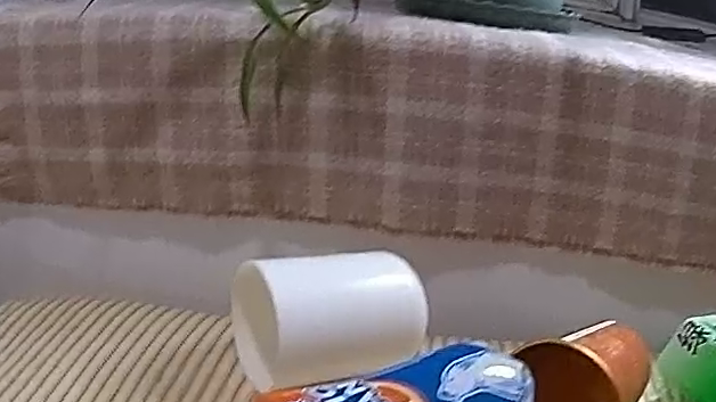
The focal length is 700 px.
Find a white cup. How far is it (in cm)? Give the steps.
Position in the image: (339, 316)
Opposite edges: (233, 328), (428, 307)
Apparent span = sqrt((428 - 233)^2 + (328 - 307)^2) = 196 px
True span ≈ 11.1 cm
Depth = focal length * true span / apparent span = 700 * 11.1 / 196 = 39.6 cm
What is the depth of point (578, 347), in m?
0.31
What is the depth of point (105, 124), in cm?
43.6
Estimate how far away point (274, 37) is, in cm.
39.6
